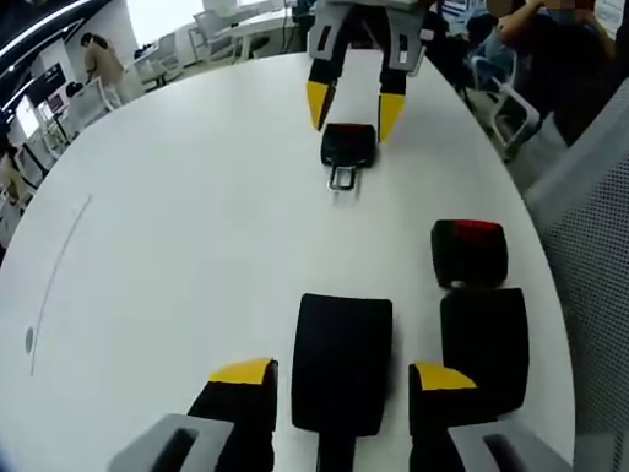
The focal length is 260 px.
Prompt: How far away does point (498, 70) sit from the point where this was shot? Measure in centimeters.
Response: 96.9 cm

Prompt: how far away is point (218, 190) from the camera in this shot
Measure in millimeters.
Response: 247 mm

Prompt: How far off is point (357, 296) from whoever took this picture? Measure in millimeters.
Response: 170 mm

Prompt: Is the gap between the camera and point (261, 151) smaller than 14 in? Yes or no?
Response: yes

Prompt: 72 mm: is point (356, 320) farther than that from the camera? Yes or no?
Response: yes

